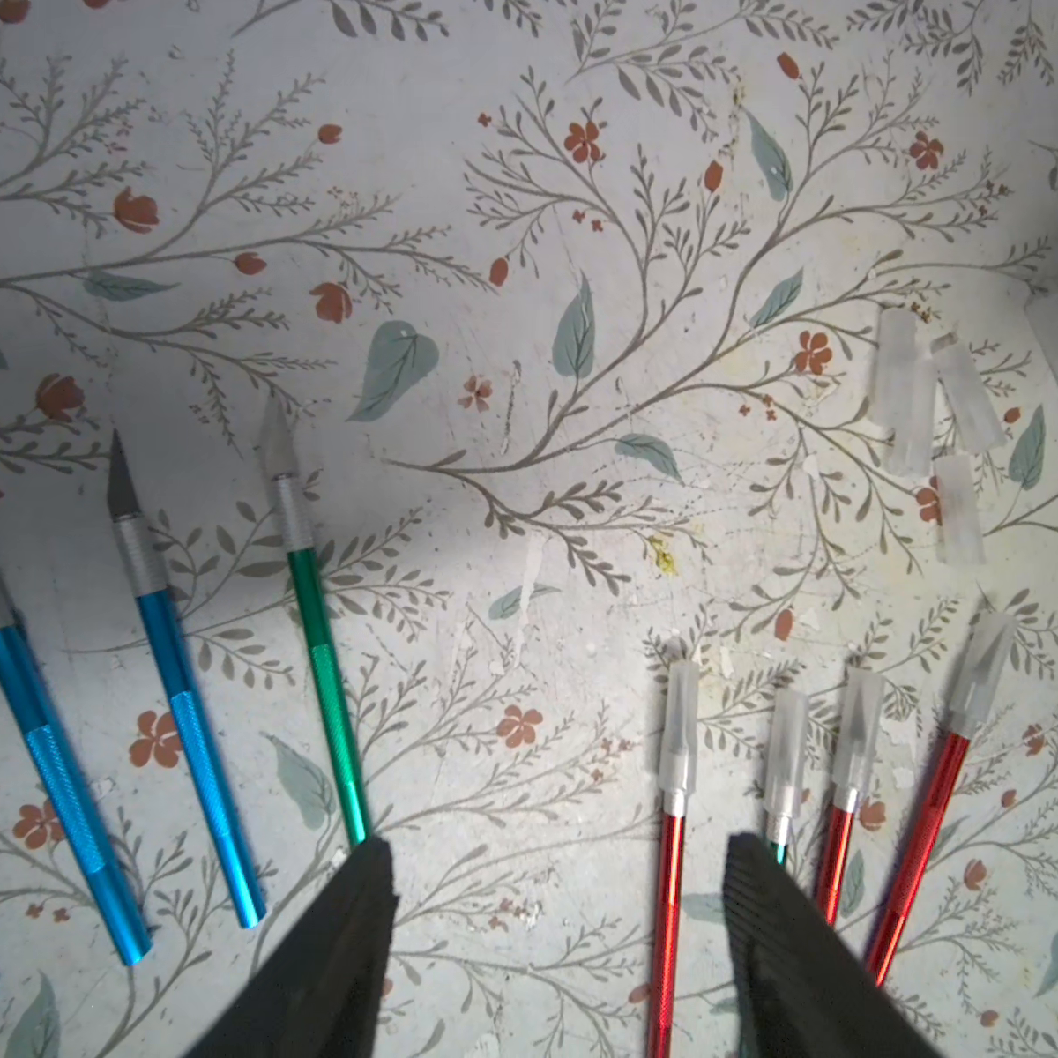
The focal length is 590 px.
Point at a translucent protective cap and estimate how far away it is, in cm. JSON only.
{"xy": [863, 696], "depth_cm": 21.6}
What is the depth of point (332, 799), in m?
0.181
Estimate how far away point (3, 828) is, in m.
0.161
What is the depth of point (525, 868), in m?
0.196
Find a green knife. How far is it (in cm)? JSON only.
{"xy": [281, 468], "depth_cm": 17.2}
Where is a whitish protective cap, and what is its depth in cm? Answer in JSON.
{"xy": [992, 637], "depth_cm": 23.1}
